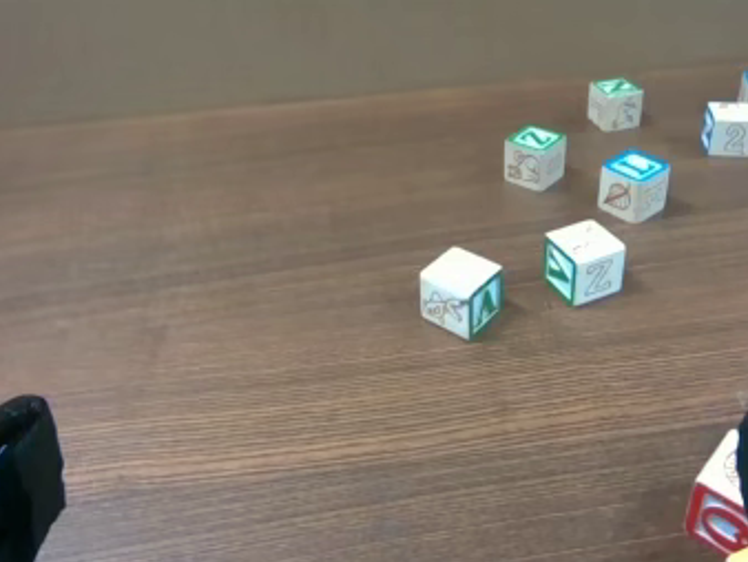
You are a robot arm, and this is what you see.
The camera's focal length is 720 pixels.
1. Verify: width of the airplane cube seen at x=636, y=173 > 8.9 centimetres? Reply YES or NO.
NO
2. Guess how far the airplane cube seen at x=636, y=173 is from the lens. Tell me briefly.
I'd estimate 42.6 centimetres.
